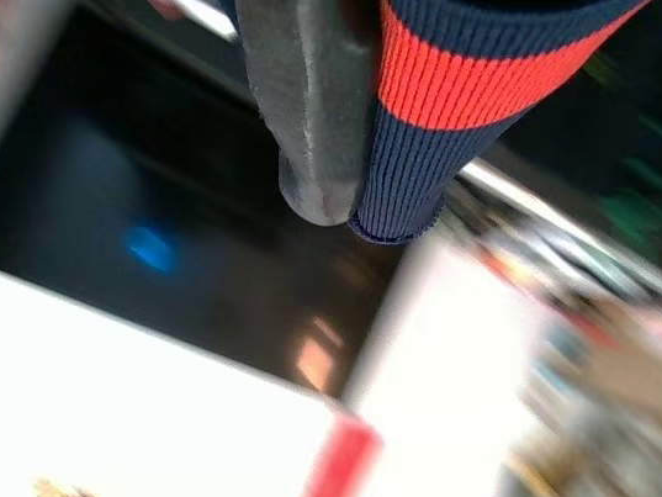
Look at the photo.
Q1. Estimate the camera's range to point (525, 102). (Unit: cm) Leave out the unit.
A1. 7.1

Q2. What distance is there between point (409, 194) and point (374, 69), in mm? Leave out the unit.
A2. 18

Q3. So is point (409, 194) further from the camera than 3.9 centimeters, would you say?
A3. yes

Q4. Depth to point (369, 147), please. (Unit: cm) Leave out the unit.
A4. 7.0

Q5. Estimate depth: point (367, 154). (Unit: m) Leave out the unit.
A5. 0.072

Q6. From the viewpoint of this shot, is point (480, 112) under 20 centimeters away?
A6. yes

